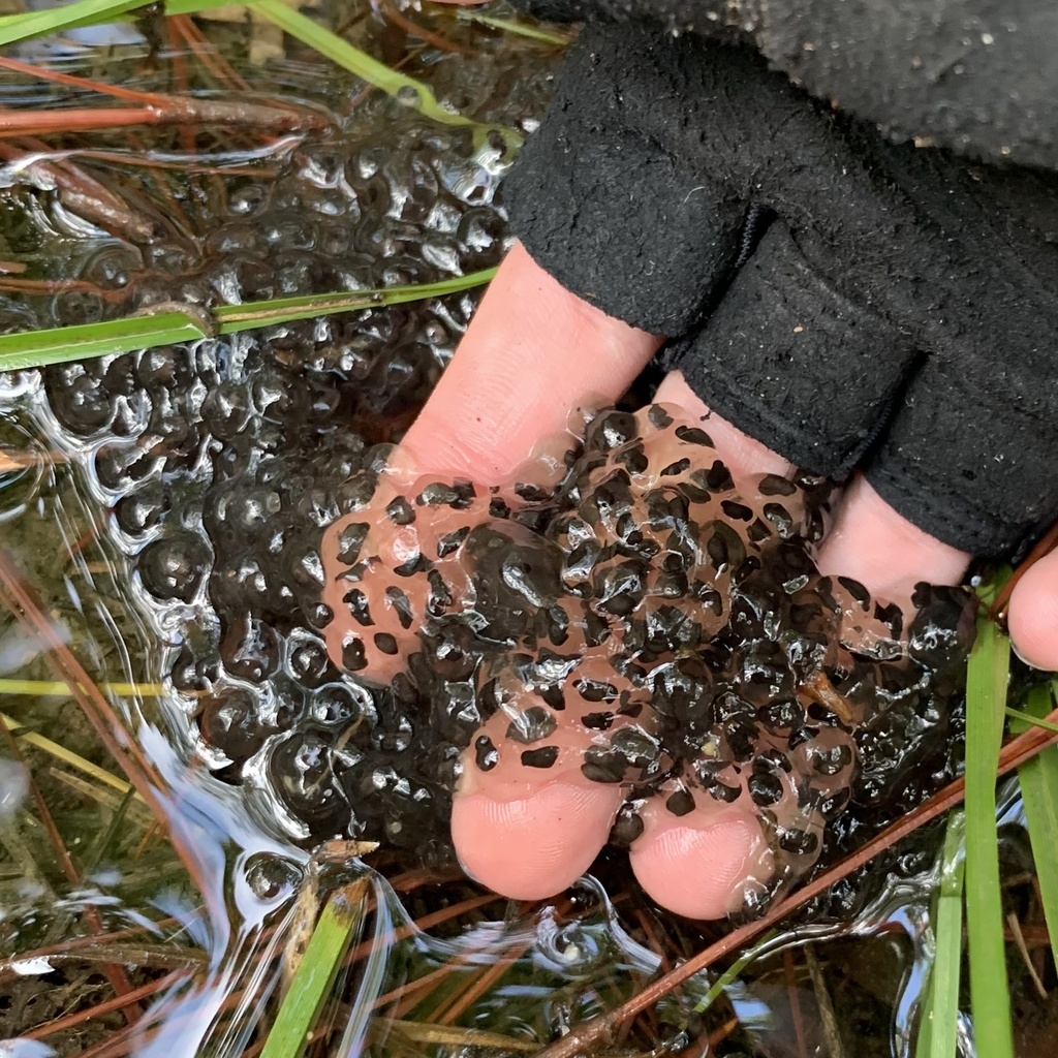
measured depth of the spot at pixel (582,329):
17 cm.
measured distance the spot at pixel (834,227) to the gelatinous egg cluster near (466,562):
5 cm.
Euclidean distance the spot at pixel (733,239) to the spot at pixel (582,329):
2 cm.
the gelatinous egg cluster near (466,562) z distance from camera:
16 cm.
depth of the spot at pixel (951,398):
16 cm.
